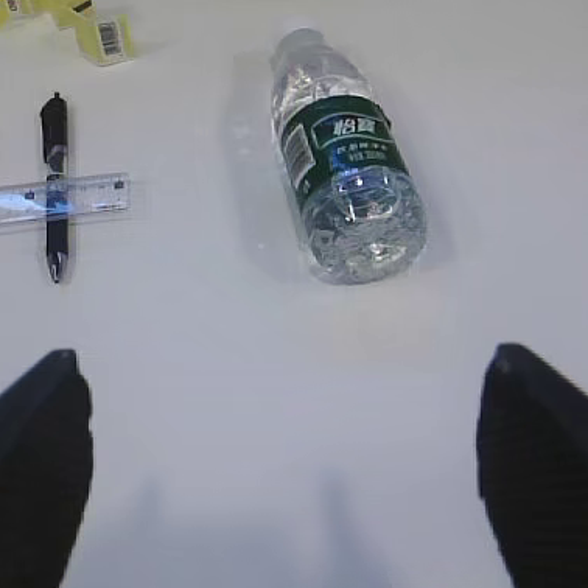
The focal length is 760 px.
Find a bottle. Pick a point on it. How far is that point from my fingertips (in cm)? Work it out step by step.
Where the fingertips would meet: pixel (278, 369), depth ≈ 12.1 cm
Bottle: pixel (361, 207), depth ≈ 35.6 cm
Forward = object depth - fingertip depth = 35.6 - 12.1 = 23.5 cm
Right of the fingertips ≈ 3.6 cm
Down from the fingertips ≈ -2.6 cm
Straight-line distance = √(forward² + right² + down²) = √(23.5² + 3.6² + (-2.6)²) = 23.9 cm
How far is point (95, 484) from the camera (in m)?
0.335
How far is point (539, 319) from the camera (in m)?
0.374
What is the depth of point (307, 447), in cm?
34.1
